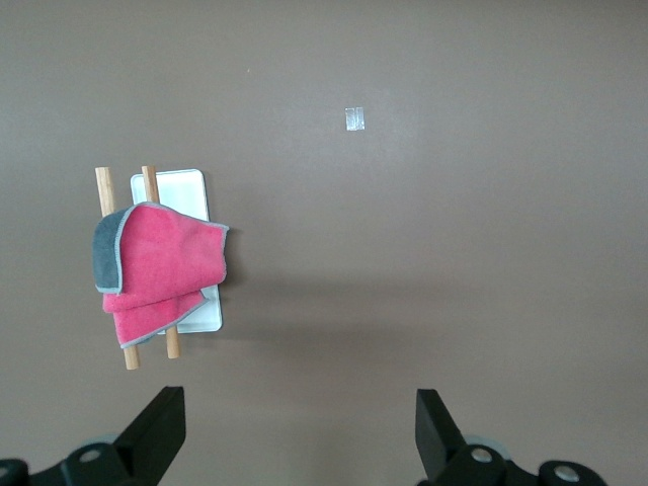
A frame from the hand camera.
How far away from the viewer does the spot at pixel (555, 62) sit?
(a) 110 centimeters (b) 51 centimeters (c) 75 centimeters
b
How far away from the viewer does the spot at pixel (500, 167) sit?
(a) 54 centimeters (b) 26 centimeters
a
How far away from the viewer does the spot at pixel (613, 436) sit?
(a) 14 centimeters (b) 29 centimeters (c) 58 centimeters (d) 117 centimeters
c
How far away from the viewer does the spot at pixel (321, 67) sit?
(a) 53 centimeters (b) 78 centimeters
a
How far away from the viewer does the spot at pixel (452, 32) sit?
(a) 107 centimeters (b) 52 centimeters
b
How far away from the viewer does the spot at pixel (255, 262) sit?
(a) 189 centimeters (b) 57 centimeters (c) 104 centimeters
b
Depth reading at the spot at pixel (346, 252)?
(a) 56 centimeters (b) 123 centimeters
a
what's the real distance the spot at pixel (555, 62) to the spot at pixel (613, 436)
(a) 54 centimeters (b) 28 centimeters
a
